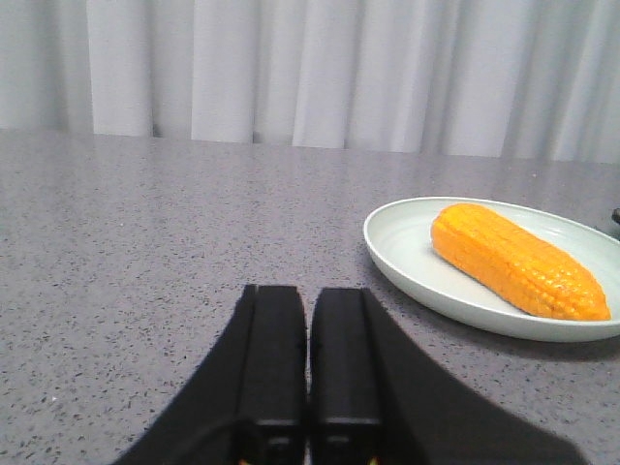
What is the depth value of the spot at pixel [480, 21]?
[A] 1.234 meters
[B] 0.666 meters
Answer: B
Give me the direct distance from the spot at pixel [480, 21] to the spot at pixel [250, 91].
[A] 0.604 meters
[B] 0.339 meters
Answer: B
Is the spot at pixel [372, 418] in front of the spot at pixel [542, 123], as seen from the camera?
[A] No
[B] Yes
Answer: B
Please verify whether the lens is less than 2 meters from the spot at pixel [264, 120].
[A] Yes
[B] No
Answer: A
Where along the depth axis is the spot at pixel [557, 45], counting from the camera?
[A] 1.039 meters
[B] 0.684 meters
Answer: B
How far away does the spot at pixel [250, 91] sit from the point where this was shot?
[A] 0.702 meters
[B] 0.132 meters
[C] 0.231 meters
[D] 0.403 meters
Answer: A
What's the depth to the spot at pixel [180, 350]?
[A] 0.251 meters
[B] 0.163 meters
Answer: A
